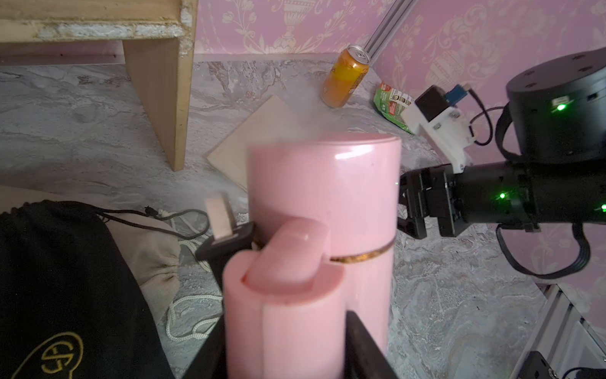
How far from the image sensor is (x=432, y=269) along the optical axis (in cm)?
48.9

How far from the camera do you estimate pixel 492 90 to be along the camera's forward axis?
2.024ft

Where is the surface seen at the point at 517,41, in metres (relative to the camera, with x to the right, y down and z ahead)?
(0.455, -0.297, 0.561)

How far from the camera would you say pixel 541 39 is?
21.02 inches

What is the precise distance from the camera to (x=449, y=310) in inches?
18.16

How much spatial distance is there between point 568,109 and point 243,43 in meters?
0.539

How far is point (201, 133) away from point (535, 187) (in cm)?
41.4

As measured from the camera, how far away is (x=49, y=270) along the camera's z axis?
6.57 inches

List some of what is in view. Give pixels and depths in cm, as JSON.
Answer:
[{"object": "pale pink hair dryer", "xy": [322, 207], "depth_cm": 8.3}, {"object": "black pouch", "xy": [25, 290], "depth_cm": 15.6}]

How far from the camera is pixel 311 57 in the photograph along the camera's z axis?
0.652 metres

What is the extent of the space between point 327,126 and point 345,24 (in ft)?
1.005

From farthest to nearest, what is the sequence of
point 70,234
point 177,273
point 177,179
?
point 177,179 → point 177,273 → point 70,234

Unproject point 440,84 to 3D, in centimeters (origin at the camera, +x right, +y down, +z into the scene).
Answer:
(36.5, -26.3, 69.7)

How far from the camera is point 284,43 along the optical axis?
23.97 inches

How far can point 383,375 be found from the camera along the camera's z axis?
67mm

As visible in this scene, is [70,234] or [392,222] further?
[70,234]

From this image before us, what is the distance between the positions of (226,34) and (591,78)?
1.742ft

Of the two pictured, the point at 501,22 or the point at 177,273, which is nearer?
the point at 177,273
